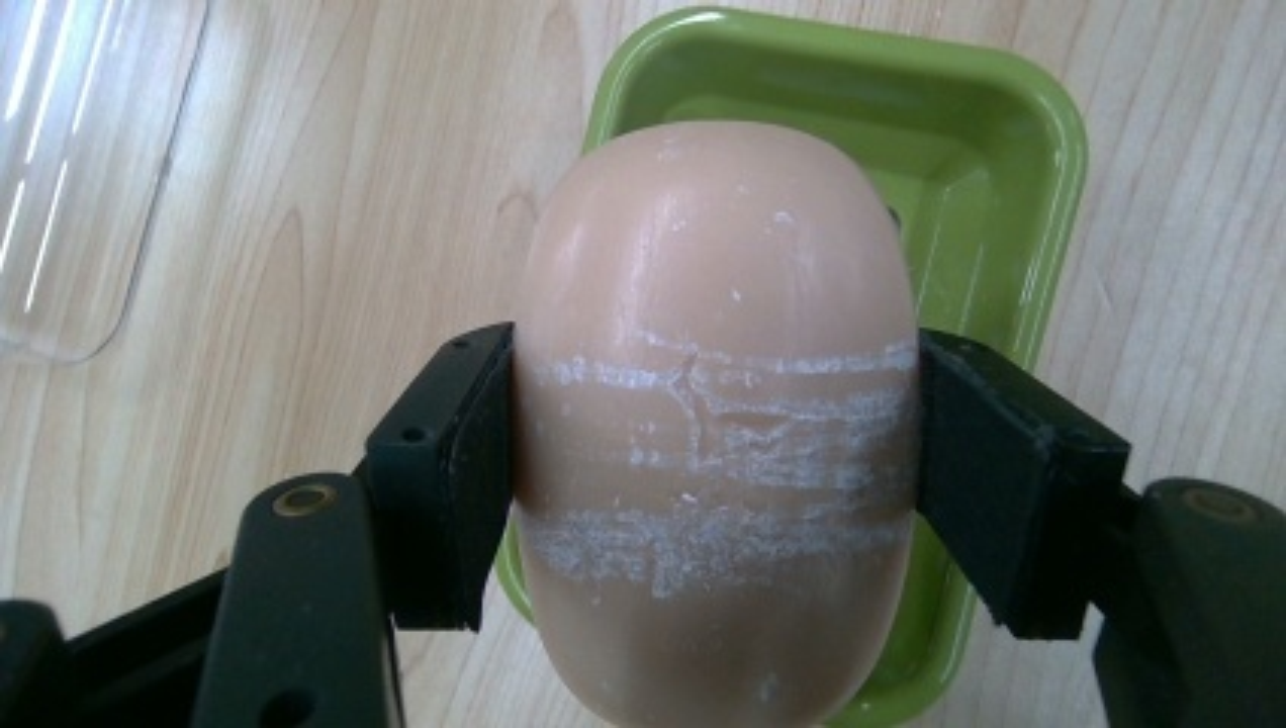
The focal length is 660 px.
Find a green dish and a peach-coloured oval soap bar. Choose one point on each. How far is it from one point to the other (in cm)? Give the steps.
Green dish: pixel (953, 119), depth ≈ 12.6 cm
Peach-coloured oval soap bar: pixel (717, 344), depth ≈ 7.3 cm
Gap across the image ≈ 6.9 cm
Depth gap = 12.6 - 7.3 = 5.3 cm
Total distance = √(gap across the image² + depth gap²) = √(6.9² + 5.3²) = 8.7 cm
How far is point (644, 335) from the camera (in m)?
0.074
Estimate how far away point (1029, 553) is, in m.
0.068
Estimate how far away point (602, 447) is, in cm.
7.7
